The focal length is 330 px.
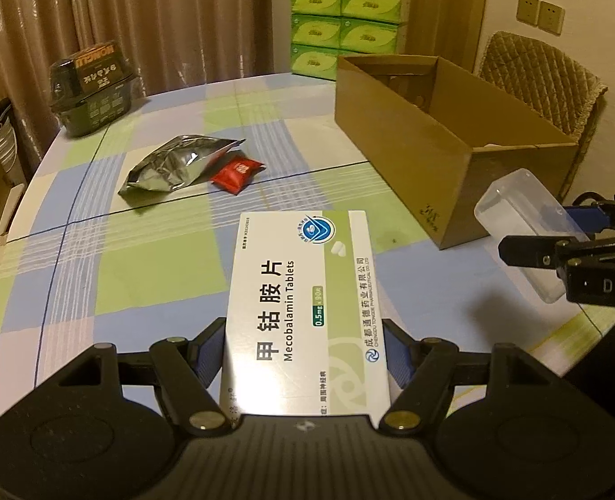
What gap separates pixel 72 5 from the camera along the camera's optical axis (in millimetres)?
863

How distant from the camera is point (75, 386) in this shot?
0.215 ft

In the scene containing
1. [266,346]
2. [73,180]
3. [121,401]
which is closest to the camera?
[121,401]

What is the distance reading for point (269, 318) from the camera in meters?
0.14

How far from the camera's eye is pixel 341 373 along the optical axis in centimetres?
12.8

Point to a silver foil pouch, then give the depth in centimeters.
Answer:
[173,169], 41.5 centimeters

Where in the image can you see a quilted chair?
[539, 84]

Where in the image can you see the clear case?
(521, 227)

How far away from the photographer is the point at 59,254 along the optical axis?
1.131 feet

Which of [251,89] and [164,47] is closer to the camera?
[251,89]

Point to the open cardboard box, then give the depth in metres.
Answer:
[436,138], 0.306 metres

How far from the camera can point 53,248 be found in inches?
13.86

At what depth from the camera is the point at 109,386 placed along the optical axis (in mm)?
65

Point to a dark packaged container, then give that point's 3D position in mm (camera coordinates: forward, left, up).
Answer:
(93, 88), at (505, 425, 317)

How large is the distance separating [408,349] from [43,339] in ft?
1.16

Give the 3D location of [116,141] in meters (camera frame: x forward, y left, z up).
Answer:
(0.537, 0.362, 0.205)

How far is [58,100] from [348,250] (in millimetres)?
662

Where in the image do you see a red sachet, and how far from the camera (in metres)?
(238, 176), 0.428 metres

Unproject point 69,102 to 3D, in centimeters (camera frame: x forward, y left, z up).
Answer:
(48.2, 46.6, 28.5)

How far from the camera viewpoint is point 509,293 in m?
0.31

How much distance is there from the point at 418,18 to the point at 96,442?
105.8 cm

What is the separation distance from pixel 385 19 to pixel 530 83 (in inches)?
18.60

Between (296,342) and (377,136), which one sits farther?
(377,136)
